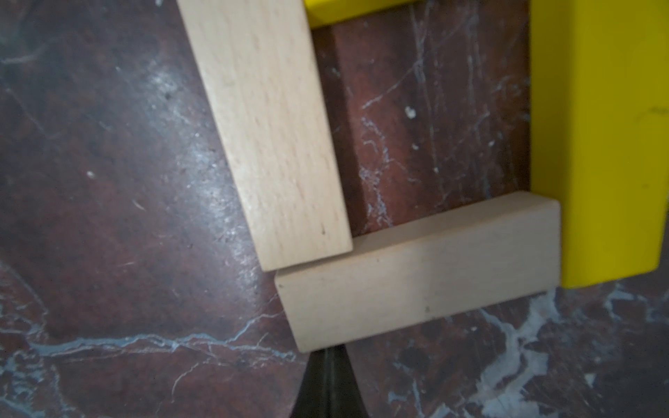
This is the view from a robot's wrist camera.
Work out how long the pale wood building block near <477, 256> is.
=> 8.9cm
